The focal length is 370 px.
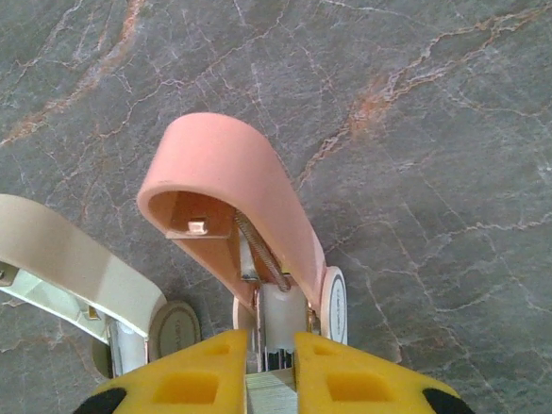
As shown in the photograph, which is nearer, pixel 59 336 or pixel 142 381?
pixel 142 381

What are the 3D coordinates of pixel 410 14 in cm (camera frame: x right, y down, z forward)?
(4.3, -6.1, 11.6)

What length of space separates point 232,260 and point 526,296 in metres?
0.079

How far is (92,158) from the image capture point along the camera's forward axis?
0.526ft

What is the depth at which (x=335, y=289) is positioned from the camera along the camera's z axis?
0.342 feet

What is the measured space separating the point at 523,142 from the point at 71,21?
0.634 feet

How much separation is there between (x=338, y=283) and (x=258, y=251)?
0.093 feet

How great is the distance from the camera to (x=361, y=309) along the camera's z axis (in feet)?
0.373

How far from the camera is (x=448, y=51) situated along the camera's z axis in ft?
0.365

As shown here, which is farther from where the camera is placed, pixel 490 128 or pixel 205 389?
pixel 490 128

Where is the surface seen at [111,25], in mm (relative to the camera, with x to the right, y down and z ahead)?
(-73, -81, 163)

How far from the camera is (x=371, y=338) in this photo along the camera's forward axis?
112 mm

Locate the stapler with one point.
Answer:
(237, 205)

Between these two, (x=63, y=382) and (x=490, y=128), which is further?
(x=63, y=382)

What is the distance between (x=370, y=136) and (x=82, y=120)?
127mm

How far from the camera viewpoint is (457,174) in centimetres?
10.7

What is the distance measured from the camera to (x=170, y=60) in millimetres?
149

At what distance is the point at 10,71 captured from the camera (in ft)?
0.611
